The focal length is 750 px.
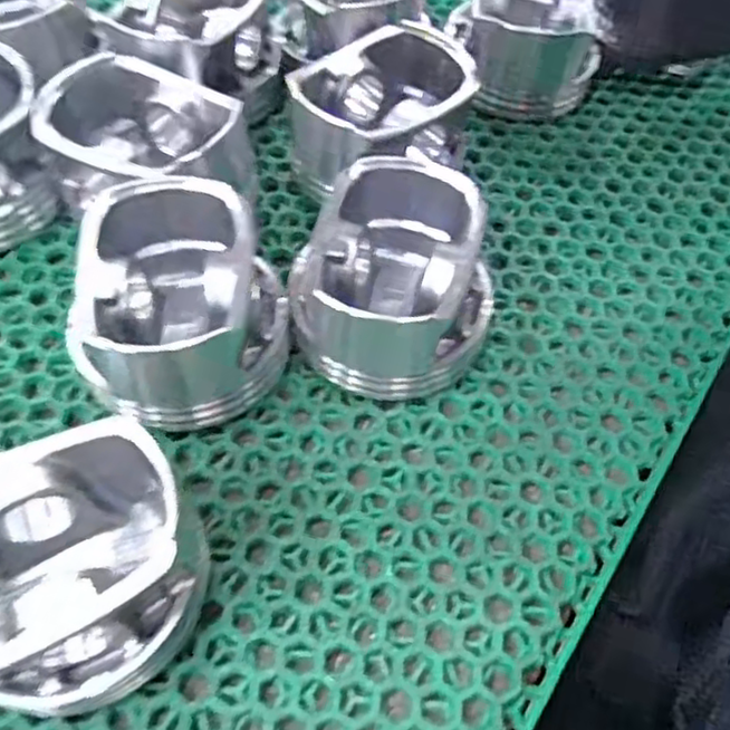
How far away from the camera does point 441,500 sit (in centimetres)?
25.5

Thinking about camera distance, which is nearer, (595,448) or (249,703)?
(249,703)

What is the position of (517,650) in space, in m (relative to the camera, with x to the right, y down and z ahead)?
(0.048, 0.089, 0.229)

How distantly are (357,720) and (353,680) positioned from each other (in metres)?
0.011

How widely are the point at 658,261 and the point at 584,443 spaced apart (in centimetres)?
9.7

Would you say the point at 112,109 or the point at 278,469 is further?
the point at 112,109

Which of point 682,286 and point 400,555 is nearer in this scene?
point 400,555

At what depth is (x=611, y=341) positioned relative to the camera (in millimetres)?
292

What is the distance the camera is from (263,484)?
0.848ft

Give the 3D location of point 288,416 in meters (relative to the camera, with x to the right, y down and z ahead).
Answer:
(-0.027, 0.019, 0.273)

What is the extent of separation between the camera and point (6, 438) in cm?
26.5

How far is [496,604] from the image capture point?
0.237 meters

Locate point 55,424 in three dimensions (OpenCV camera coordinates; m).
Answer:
(-0.108, 0.021, 0.268)

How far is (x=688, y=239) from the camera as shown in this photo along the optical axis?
0.321 m

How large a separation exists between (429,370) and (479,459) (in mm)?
36

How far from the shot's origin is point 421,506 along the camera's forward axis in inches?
10.01

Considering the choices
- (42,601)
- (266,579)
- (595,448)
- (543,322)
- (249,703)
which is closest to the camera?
(42,601)

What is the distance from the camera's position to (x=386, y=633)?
0.231 m

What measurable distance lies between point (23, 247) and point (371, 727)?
9.01 inches

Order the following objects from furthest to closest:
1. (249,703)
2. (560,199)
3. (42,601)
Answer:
(560,199)
(249,703)
(42,601)

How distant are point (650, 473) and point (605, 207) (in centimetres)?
12.8

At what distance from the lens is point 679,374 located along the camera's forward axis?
0.283 metres

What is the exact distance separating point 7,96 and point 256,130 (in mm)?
102
